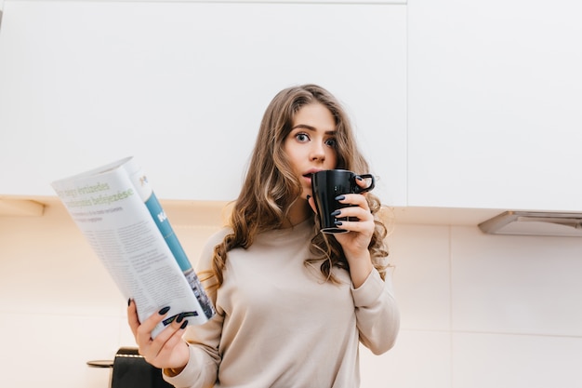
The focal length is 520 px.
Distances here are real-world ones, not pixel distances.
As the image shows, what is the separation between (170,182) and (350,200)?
0.48m

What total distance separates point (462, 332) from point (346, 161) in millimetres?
648

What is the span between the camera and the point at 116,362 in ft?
4.02

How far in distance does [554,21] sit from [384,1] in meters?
0.38

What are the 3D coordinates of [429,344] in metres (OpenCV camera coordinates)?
(0.36, 0.39, 1.35)

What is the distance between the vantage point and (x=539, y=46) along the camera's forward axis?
45.3 inches

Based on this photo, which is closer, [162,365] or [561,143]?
[162,365]

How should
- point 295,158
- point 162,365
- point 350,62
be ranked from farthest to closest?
point 350,62, point 295,158, point 162,365

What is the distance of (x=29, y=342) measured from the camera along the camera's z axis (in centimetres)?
142

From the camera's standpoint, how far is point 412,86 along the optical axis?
3.79 feet

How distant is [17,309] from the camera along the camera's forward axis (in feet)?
4.75

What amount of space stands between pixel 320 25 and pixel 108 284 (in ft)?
2.91

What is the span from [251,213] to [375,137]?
0.33 meters

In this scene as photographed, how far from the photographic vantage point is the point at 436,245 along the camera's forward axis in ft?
4.61

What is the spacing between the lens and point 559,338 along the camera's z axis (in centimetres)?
134

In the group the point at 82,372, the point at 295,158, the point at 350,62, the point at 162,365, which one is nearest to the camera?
the point at 162,365

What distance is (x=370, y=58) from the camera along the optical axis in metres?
1.17

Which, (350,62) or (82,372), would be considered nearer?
(350,62)

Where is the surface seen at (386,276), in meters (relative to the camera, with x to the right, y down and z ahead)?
(0.19, 0.17, 1.04)

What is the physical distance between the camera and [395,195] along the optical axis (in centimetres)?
112

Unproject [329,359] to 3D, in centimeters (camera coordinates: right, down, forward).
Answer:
(7, 29, 93)

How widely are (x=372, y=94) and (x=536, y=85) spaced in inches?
14.0

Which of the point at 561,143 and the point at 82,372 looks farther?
the point at 82,372
